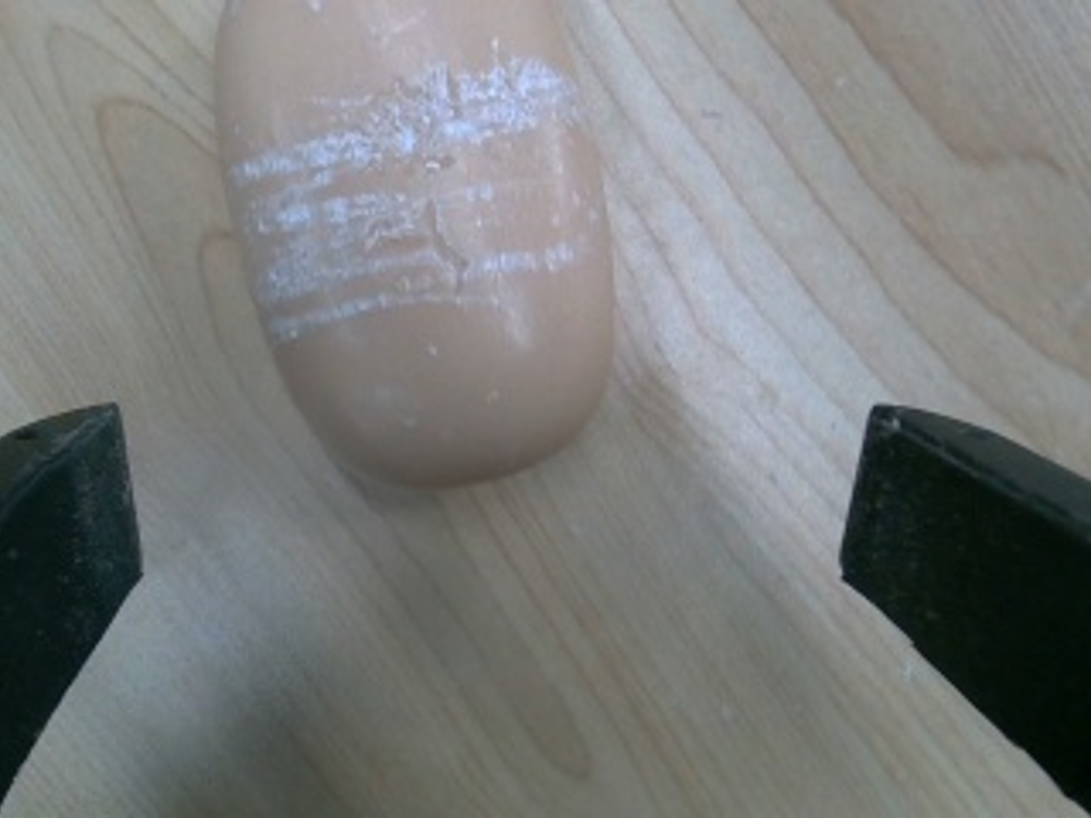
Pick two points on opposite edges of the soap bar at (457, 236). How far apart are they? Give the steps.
True size ≈ 5.6 cm
Endpoints: (242, 249), (610, 227)
Size in the image = sqrt((610 - 242)^2 + (249 - 227)^2) = 369 px
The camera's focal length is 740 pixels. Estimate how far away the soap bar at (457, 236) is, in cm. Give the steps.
Depth = focal length * true size / size in the image = 740 * 5.6 / 369 = 11.2 cm
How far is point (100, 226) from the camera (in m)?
0.13
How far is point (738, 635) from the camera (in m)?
0.14
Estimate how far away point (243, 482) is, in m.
0.14
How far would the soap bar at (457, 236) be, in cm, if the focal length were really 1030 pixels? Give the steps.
Depth = focal length * true size / size in the image = 1030 * 5.6 / 369 = 15.6 cm
